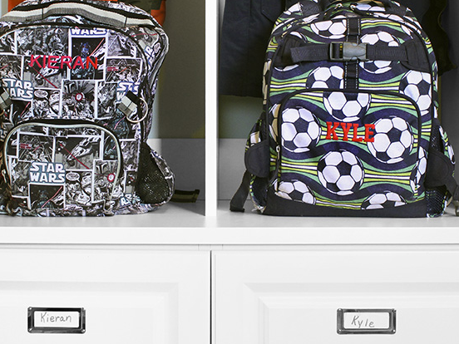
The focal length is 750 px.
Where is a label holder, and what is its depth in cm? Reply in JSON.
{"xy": [367, 321], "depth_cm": 120.8}
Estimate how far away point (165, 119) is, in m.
1.685
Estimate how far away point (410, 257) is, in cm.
120.8
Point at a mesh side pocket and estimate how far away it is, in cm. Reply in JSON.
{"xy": [151, 179], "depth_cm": 139.5}
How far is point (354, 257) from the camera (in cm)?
121.0
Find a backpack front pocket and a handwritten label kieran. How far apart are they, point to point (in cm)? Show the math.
Backpack front pocket: pixel (348, 149), depth ≈ 127.9 cm
Handwritten label kieran: pixel (56, 320), depth ≈ 121.6 cm
Gap across the image ≈ 56.1 cm
Depth gap = 127.9 - 121.6 = 6.3 cm
Distance = √(gap across the image² + depth gap²) = √(56.1² + 6.3²) = 56.5 cm
